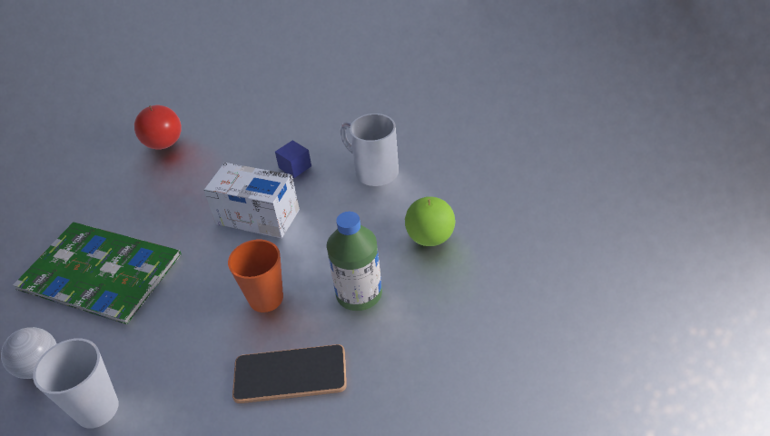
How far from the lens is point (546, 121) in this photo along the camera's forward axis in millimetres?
1245

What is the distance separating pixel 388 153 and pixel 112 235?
1.488 feet

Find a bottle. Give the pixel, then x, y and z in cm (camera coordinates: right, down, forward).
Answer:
[354,263], at (-3.9, 5.9, 90.5)

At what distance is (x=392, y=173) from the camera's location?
1150 millimetres

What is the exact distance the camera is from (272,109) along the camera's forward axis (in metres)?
1.329

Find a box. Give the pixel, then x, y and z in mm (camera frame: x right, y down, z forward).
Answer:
(252, 199), at (-196, -28, 1040)

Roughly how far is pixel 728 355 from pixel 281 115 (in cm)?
84.5

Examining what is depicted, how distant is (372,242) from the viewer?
3.005 ft

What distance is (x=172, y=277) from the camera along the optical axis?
1.043 m

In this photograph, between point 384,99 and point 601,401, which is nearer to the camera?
point 601,401

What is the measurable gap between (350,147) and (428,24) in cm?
46.6

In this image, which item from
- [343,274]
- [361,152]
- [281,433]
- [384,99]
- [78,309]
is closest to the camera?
[281,433]

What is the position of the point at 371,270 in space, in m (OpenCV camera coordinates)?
(-0.018, 0.069, 0.930)

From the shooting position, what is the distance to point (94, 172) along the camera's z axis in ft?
4.043

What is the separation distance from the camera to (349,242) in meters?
0.898

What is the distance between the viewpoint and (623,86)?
130.2 cm

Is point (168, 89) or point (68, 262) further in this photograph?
point (168, 89)

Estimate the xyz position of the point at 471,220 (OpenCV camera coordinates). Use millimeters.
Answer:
(134, 4, 1083)

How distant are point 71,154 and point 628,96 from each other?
1.022m
